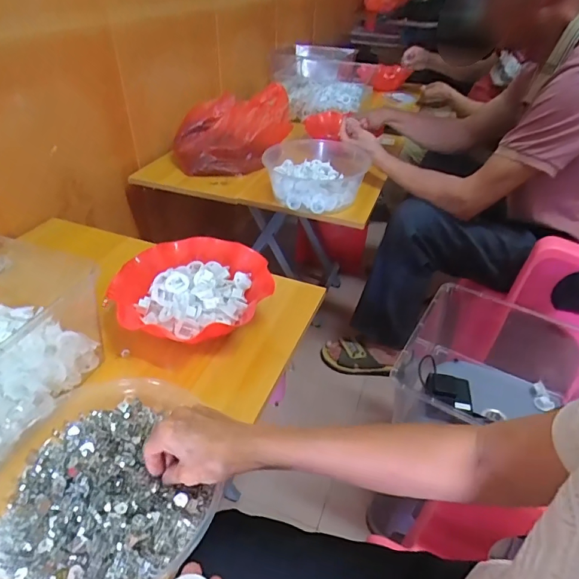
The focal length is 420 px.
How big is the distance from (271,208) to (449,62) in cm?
113.6

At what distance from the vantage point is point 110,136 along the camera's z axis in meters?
1.22

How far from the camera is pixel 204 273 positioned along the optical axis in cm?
63.0

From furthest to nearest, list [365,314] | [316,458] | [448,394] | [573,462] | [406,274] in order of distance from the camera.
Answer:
1. [365,314]
2. [406,274]
3. [448,394]
4. [316,458]
5. [573,462]

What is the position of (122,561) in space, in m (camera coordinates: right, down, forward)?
(-0.147, 0.241, 0.372)

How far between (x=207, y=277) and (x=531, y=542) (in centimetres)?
48.6

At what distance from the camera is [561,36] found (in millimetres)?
817

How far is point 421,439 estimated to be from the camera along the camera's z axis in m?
0.38

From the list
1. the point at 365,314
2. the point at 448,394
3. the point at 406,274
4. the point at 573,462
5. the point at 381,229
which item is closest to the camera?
the point at 573,462

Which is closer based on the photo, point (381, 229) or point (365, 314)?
point (365, 314)

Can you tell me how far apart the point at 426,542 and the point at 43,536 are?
0.46 meters

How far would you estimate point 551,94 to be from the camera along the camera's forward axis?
0.75 meters

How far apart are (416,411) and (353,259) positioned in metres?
0.83

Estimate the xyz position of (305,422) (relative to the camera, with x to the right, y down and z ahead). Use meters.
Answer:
(0.041, 0.346, 1.093)

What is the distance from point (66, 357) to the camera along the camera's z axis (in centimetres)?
50.5

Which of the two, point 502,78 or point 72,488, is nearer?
point 72,488

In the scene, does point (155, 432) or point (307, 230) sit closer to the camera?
point (155, 432)

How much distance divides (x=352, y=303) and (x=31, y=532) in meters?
1.15

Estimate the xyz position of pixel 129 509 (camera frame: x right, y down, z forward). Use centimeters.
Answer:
(-15.4, 21.2, 40.4)

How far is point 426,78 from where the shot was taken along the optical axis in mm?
1758

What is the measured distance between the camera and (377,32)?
2317 mm

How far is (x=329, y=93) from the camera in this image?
1.36 meters

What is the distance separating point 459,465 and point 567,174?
708 mm
